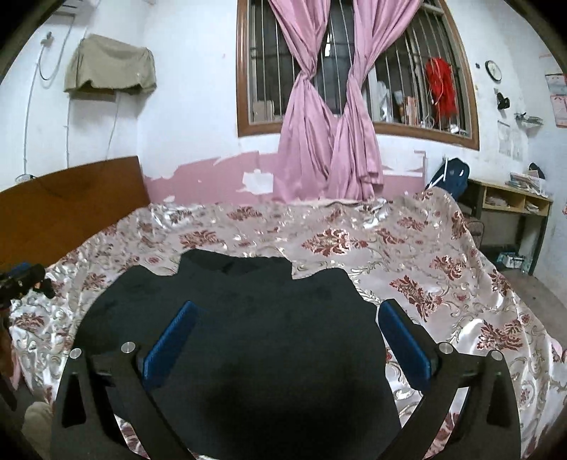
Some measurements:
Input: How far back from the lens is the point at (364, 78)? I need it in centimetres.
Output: 103.5 centimetres
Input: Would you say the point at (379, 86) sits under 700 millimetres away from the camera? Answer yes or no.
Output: no
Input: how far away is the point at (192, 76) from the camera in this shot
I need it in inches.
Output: 44.9 inches
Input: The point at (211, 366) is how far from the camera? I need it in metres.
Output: 0.205 metres
